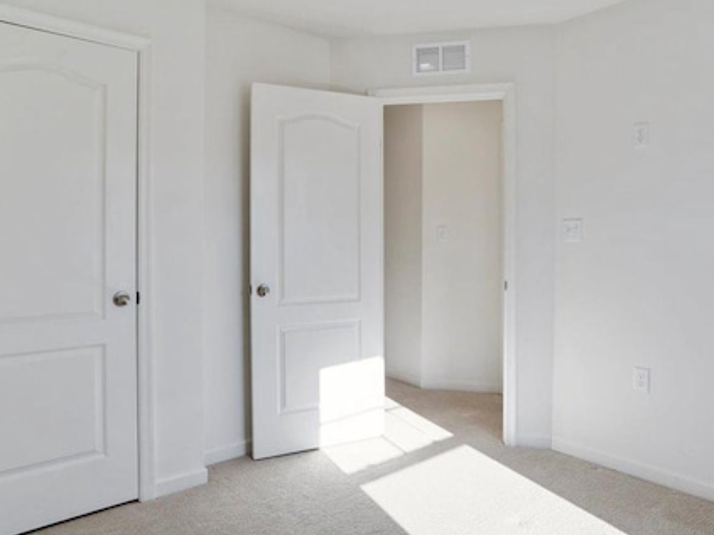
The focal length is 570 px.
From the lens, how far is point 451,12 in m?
3.02

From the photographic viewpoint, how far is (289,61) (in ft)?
11.1

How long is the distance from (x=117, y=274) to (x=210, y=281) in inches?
21.9

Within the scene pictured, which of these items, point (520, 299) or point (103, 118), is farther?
point (520, 299)

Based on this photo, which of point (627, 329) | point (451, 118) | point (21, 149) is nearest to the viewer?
point (21, 149)

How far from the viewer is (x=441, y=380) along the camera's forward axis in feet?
15.2

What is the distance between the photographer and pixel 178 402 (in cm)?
287

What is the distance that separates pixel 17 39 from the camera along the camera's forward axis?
239 centimetres

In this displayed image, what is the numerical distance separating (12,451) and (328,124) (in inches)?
84.4

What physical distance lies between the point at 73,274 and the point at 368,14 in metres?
1.98

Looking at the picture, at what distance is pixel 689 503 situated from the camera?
98.1 inches

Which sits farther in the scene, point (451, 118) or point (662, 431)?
point (451, 118)

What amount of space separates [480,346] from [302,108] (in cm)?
240

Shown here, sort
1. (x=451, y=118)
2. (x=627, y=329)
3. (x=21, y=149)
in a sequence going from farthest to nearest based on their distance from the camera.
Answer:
(x=451, y=118) → (x=627, y=329) → (x=21, y=149)

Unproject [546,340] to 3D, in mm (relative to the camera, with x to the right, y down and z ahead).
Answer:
(1110, 425, 3232)

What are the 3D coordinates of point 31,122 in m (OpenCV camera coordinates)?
(-1.31, -0.59, 2.44)

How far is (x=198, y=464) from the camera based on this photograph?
293 centimetres

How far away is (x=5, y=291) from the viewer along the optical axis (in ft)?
7.94

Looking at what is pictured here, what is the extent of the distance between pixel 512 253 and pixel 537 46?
1211 mm

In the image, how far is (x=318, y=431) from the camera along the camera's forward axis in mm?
3340

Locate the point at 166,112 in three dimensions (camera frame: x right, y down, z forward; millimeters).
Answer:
(-892, -738, 2776)

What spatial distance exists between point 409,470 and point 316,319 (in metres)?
0.97

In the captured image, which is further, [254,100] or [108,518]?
[254,100]
